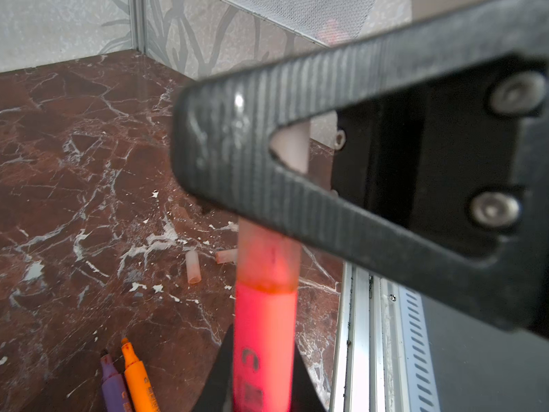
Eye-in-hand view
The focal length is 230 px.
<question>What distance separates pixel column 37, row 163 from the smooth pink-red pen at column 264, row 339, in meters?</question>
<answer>0.42m</answer>
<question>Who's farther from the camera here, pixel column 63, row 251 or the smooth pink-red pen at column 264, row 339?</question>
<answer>Pixel column 63, row 251</answer>
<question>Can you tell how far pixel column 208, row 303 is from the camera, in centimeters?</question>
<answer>27cm</answer>
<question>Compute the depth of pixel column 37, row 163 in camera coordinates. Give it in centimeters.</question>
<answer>31cm</answer>
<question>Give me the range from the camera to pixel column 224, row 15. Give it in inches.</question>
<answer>24in</answer>
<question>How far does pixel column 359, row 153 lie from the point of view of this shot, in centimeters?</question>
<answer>8cm</answer>
